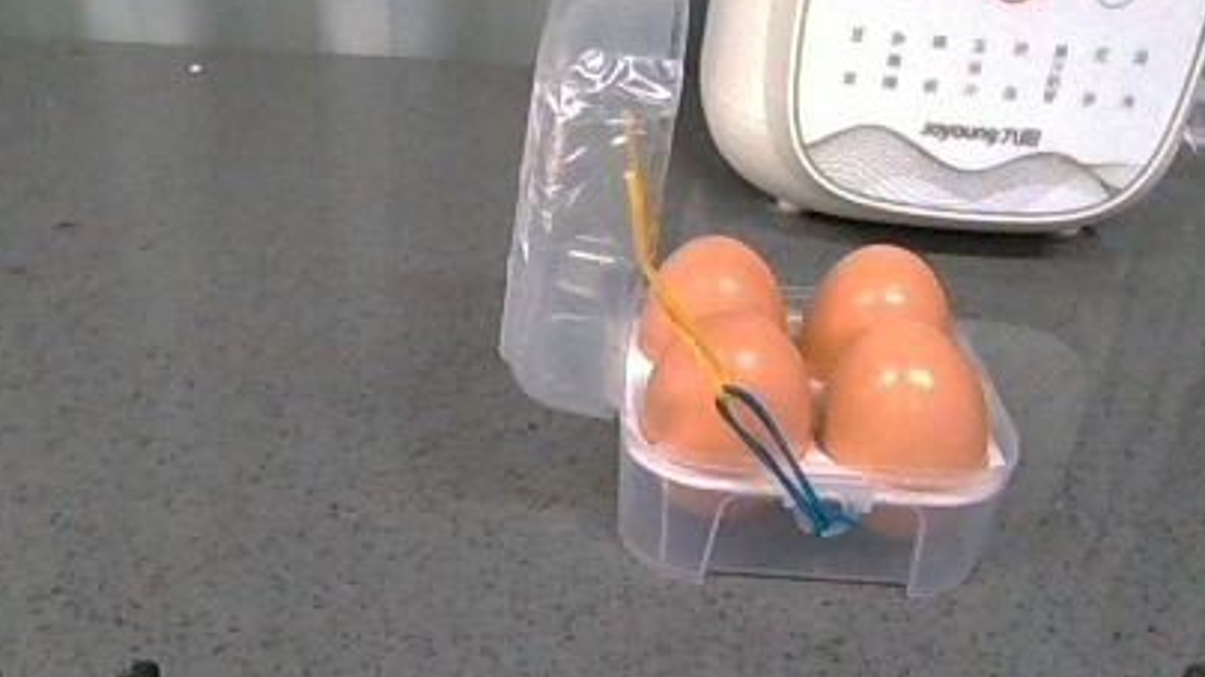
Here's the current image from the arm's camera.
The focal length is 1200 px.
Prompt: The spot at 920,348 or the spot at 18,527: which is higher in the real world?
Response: the spot at 920,348

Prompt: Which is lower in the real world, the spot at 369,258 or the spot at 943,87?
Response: the spot at 369,258

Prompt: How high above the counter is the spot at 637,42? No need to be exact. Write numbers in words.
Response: one hundred thirty-four millimetres

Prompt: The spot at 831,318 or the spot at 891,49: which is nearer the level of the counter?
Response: the spot at 831,318

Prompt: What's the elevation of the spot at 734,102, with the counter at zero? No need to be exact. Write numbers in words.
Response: fifty millimetres

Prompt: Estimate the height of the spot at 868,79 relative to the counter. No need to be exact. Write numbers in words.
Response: seventy-three millimetres

